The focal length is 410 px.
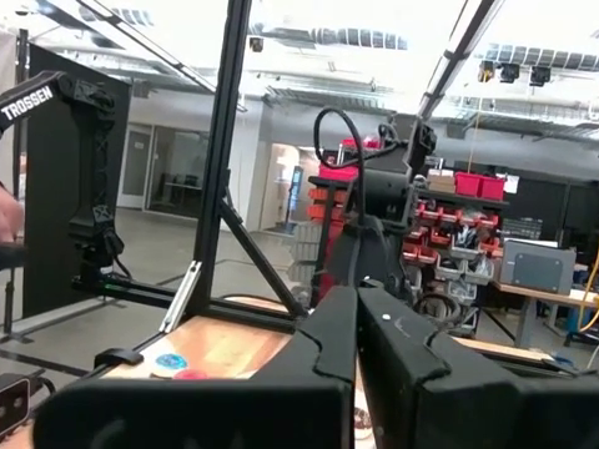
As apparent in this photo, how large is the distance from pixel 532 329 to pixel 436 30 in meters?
2.509

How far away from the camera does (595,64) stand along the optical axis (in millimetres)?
3288

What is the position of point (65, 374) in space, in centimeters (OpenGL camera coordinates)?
(-116.8, -75.2, -204.7)

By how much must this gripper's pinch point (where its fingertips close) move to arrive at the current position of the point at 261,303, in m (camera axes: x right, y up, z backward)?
(-0.095, -0.150, -0.756)

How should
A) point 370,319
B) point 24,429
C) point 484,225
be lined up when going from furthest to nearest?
point 484,225, point 24,429, point 370,319

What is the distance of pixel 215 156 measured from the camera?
0.767 m

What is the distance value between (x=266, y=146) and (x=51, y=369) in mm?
3423

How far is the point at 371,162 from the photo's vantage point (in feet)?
1.610

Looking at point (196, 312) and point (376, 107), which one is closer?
point (196, 312)

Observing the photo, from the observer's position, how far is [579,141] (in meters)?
4.302

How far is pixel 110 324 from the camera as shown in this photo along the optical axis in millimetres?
2737

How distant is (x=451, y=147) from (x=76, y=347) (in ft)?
13.123

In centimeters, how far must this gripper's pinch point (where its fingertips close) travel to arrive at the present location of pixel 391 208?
36.1

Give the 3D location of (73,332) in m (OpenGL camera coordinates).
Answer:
(-1.408, -0.672, -2.552)

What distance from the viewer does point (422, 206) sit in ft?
7.056

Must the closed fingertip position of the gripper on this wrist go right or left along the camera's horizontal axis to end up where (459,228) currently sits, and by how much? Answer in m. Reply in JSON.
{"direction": "right", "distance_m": 0.838}

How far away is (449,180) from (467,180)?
3.69 inches

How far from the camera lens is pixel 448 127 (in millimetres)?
4503

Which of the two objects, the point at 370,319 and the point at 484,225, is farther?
the point at 484,225

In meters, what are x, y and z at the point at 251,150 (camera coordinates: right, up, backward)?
(-0.576, 0.900, -4.937)

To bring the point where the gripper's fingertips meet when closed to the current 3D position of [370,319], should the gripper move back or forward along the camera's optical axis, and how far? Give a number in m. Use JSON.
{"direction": "back", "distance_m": 0.027}

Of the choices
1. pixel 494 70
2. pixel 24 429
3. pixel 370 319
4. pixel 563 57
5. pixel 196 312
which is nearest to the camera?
pixel 370 319

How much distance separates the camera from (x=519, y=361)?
731 mm

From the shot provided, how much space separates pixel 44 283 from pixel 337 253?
9.069 ft

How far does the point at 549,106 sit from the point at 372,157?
14.869 ft

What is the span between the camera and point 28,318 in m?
2.541

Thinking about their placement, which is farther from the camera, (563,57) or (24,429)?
(563,57)
